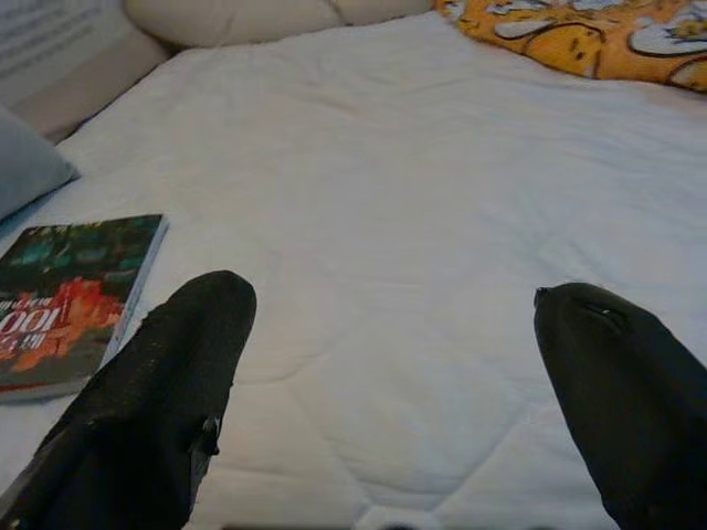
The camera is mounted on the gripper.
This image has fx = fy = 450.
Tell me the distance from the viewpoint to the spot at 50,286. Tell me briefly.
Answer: About 15.7 inches from the camera.
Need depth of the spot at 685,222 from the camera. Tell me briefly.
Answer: 14.7 inches or so.
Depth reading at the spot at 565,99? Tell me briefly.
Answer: 23.5 inches, roughly.
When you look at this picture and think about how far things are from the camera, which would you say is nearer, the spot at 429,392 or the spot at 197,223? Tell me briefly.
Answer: The spot at 429,392 is the nearer one.
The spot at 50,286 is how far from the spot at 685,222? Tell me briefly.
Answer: About 21.5 inches.
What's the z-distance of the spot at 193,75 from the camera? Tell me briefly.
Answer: 37.1 inches or so.
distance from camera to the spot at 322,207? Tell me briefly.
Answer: Maybe 18.5 inches.
